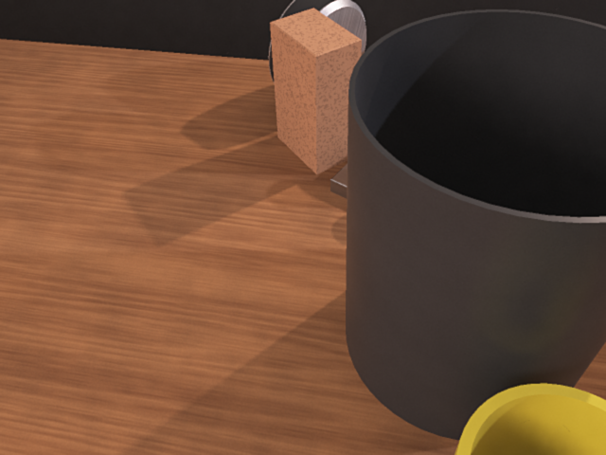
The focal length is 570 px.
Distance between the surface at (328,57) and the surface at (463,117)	103 mm
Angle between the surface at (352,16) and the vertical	0°
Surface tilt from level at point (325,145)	90°
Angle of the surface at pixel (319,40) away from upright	90°
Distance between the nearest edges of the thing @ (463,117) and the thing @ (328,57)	91 mm
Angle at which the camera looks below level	46°
